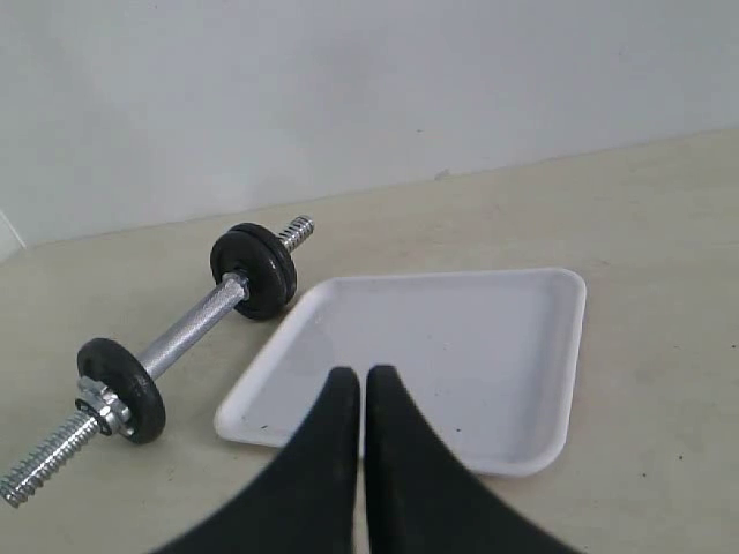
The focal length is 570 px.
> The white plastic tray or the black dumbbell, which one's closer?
the white plastic tray
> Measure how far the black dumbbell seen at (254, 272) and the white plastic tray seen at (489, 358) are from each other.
0.233 metres
